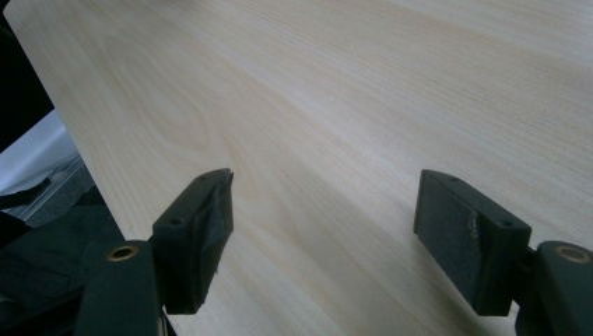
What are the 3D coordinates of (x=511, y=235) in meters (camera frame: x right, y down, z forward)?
(0.046, 0.015, 0.065)

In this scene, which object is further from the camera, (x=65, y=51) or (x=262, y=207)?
(x=65, y=51)

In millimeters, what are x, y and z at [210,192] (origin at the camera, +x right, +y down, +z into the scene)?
(-23, 7, 81)

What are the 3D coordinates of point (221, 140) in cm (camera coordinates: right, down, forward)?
(-4.1, -1.5, 16.7)

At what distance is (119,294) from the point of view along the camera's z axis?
0.180ft

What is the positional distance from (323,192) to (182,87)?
12.2 centimetres

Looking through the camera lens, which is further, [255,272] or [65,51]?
[65,51]

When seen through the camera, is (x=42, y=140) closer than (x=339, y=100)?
No

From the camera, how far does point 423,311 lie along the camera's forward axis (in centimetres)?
10.7

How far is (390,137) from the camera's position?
0.14 meters

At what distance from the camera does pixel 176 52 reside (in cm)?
21.3

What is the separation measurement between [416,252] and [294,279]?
4.9 centimetres

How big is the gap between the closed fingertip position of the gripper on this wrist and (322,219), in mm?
25

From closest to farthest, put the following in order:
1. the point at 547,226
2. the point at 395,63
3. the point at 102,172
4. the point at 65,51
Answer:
1. the point at 547,226
2. the point at 395,63
3. the point at 102,172
4. the point at 65,51

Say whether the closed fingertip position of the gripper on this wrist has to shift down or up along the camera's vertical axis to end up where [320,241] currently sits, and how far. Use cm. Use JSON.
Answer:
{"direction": "down", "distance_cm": 2.4}

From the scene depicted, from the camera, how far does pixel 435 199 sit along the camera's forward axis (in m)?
0.09

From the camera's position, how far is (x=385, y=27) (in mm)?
164

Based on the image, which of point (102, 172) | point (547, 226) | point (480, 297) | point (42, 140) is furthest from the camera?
point (42, 140)

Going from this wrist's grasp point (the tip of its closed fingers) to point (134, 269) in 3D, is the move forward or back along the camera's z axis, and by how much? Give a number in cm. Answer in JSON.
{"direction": "back", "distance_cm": 5.2}

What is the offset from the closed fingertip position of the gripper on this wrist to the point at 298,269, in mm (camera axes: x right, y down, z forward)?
(-8, 36, 14)

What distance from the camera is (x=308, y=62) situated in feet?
0.56

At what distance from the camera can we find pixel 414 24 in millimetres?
159

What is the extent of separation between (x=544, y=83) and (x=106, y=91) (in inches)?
10.23

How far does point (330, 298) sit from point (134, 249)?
78 millimetres

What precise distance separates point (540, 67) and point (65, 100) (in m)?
0.30

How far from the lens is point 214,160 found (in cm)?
16.3

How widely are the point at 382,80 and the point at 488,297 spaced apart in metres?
0.11
